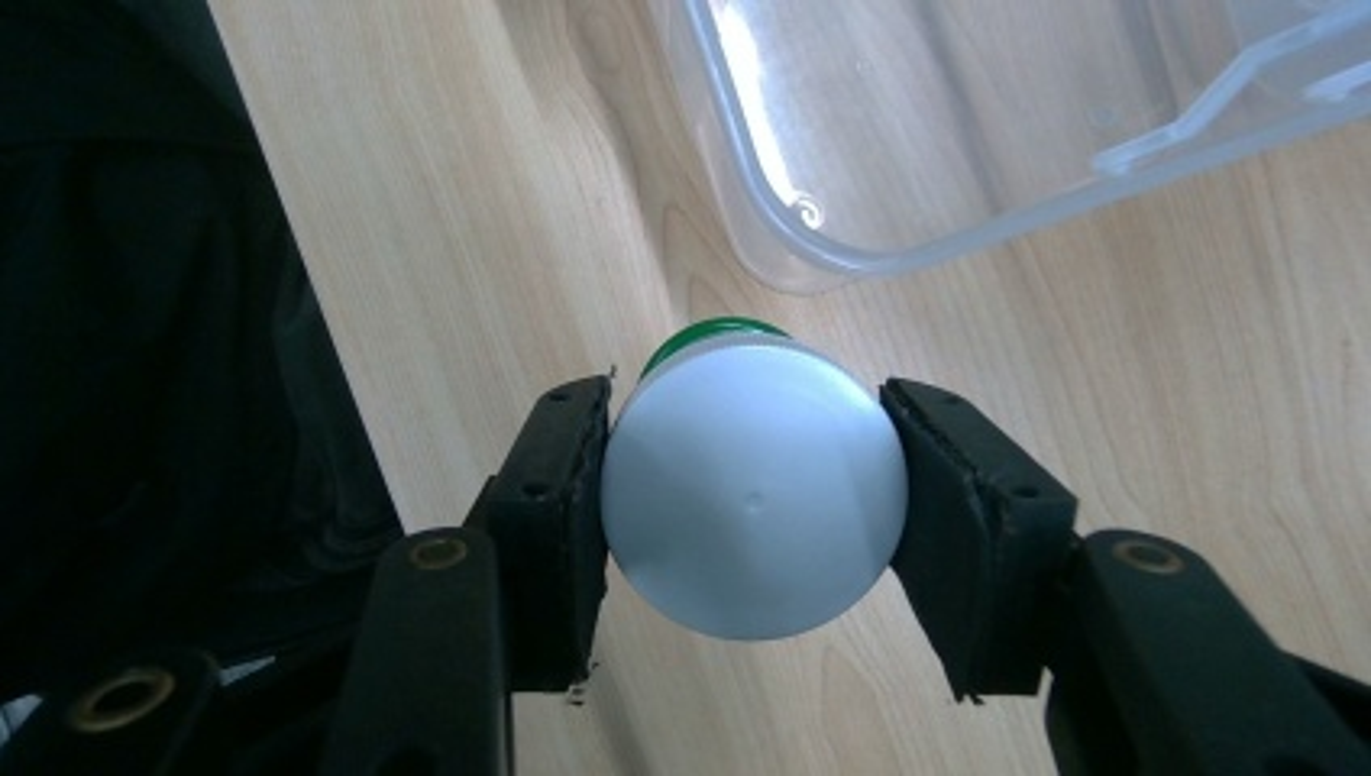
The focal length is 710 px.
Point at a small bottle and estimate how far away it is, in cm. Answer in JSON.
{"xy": [755, 493], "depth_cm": 8.6}
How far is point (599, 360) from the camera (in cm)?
26.1
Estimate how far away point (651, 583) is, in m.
0.089
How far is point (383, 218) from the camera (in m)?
0.259
